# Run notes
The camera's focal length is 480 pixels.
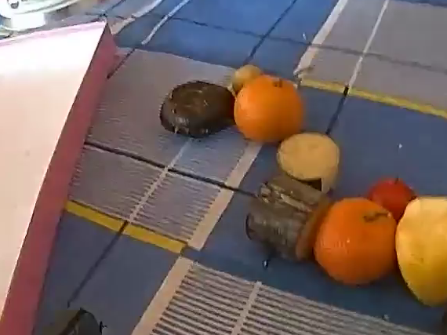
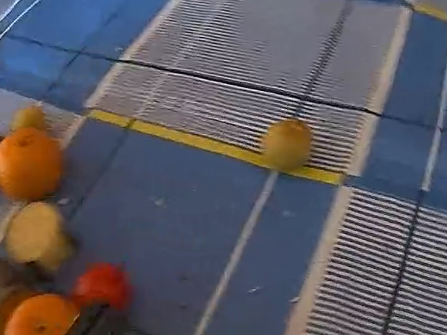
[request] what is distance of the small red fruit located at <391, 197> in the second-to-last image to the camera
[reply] 9.3 inches.
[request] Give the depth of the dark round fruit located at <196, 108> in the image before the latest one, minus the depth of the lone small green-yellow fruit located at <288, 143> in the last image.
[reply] 1.5 inches.
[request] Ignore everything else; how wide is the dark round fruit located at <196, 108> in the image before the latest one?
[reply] 1.7 inches.
